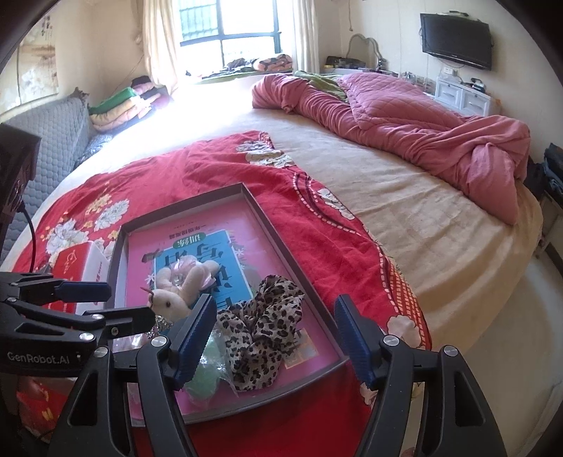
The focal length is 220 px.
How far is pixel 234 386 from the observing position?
14.7cm

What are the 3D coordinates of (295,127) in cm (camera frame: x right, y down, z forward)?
(6.4, -39.3, 68.3)

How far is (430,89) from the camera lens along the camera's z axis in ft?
4.400

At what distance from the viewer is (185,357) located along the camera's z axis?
71 mm

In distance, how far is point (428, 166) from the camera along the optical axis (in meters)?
0.409

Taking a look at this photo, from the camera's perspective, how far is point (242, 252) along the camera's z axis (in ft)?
0.903

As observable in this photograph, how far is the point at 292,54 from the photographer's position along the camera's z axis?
212.7cm

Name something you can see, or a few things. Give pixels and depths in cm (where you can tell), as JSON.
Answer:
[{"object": "tray", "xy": [246, 228], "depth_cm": 30.8}, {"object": "crumpled pink quilt", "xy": [405, 120], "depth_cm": 48.0}, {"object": "bunny", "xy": [179, 292], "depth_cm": 19.6}, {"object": "grey sofa", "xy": [53, 151]}, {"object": "scrunchie", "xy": [264, 334], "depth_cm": 16.4}]

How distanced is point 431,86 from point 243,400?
2566 millimetres

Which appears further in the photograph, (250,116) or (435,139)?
(250,116)

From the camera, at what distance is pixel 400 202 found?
334 mm

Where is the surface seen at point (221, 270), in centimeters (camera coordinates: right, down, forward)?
(-6.8, 3.6, 25.4)

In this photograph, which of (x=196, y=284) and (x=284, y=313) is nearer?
(x=284, y=313)

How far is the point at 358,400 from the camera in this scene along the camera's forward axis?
14.2 centimetres

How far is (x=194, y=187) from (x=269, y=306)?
0.316 m

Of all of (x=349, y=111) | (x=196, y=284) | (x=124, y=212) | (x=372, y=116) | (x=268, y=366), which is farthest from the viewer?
(x=349, y=111)

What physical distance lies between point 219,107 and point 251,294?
1.337 m

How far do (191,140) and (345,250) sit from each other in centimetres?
68.6
